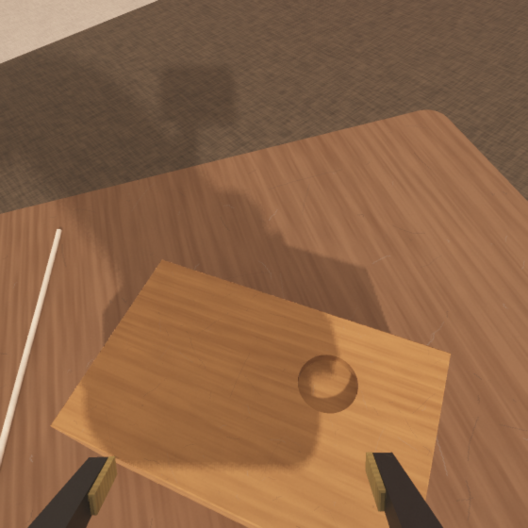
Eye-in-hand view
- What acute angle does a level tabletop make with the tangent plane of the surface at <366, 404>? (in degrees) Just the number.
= 0
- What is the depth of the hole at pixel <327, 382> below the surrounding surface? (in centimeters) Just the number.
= 0.5
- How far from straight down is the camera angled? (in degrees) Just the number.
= 36
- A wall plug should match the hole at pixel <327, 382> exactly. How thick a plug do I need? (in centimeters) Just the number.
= 2.2
